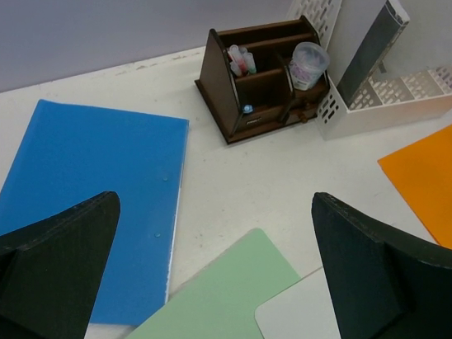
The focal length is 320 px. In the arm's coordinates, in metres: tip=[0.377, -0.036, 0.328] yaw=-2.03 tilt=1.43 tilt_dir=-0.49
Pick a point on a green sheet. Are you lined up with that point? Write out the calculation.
Green sheet: at (207, 319)
Going straight down, the gripper lands at: (173, 299)
Gap right in the image ≈ 0.046 m
Gap up in the image ≈ -0.023 m
Image right, in the arm's axes = (cos(yaw), sin(yaw)) = (cos(-2.03), sin(-2.03)) = (-0.443, -0.896)
Image up, in the arm's axes = (-sin(yaw), cos(yaw)) = (0.896, -0.443)
Move = gap right × image right + gap up × image up = 0.046 × (-0.443, -0.896) + (-0.023) × (0.896, -0.443) = (-0.041, -0.031) m
New position = tip + move = (0.377, -0.036) + (-0.041, -0.031) = (0.336, -0.067) m
Distance to move = √((-0.041)² + (-0.031)²) = 0.051 m
Lined up (within 0.02 m)? 0.051 ≥ 0.02, so no
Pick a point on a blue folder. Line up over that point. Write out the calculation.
Blue folder: at (79, 152)
Going straight down, the gripper lands at: (173, 299)
Gap right in the image ≈ -0.159 m
Gap up in the image ≈ 0.204 m
Image right, in the arm's axes = (cos(yaw), sin(yaw)) = (cos(-2.03), sin(-2.03)) = (-0.443, -0.896)
Image up, in the arm's axes = (-sin(yaw), cos(yaw)) = (0.896, -0.443)
Move = gap right × image right + gap up × image up = -0.159 × (-0.443, -0.896) + 0.204 × (0.896, -0.443) = (0.253, 0.052) m
New position = tip + move = (0.377, -0.036) + (0.253, 0.052) = (0.630, 0.016) m
Distance to move = √(0.253² + 0.052²) = 0.258 m
Lined up to begin with (within 0.02 m)? 0.258 ≥ 0.02, so no
